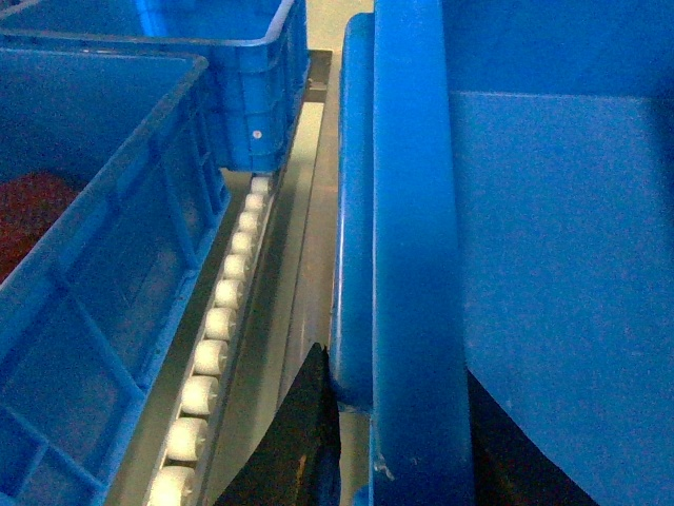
(1) In three-dimensional space, how far apart are the surface at column 401, row 320 and the roller lane at column 217, row 326? I need it in cm. Digits only.
Solution: 36
(2) In three-dimensional space, how far apart are the blue box at column 94, row 242 and the surface at column 613, row 137? I need it in cm. Digits only.
Solution: 33
(3) In three-dimensional space, how far apart are the surface at column 127, row 316 and the surface at column 378, row 473? I need it in cm. Digits only.
Solution: 30
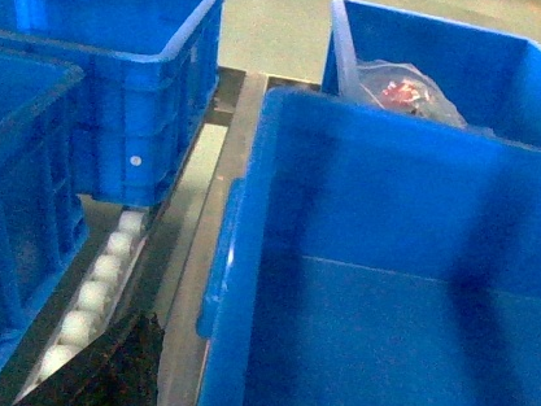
(4) In three-dimensional space, how far apart are the surface at column 78, row 110 and the surface at column 502, row 116? I need it in cm. Digits only.
Solution: 68
(5) In three-dimensional space, how far apart are the surface at column 467, row 223 and the surface at column 105, row 123? I need it in cm. Digits only.
Solution: 35
(6) In three-dimensional space, how far apart are the surface at column 70, row 288 and the surface at column 161, row 118? I need it in cm. Digits only.
Solution: 19
